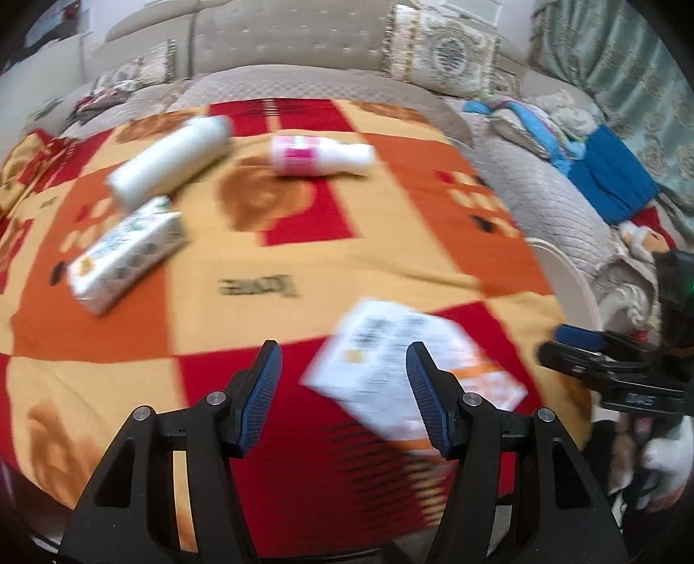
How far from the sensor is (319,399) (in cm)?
16.6

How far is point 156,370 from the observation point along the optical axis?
0.154 meters

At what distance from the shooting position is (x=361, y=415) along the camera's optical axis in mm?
155

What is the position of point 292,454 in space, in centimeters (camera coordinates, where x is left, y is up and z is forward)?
(3.2, -10.8, 14.3)

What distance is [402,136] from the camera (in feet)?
1.335

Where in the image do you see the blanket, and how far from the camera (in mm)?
[269,260], 223 mm

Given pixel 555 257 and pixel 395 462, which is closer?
pixel 395 462

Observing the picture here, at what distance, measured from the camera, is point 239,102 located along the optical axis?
430 mm

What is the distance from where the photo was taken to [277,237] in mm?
239

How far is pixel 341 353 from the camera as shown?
172 mm

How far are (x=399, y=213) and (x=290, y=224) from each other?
11.8cm

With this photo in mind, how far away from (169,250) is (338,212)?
0.558ft

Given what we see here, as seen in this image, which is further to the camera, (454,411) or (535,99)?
(535,99)

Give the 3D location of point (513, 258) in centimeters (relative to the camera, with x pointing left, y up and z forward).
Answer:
(-20.3, 2.9, 27.2)

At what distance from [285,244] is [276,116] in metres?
0.314

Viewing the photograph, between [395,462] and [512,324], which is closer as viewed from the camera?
[395,462]

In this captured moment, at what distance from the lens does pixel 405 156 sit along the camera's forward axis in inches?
14.19

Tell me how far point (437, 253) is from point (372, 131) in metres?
0.271
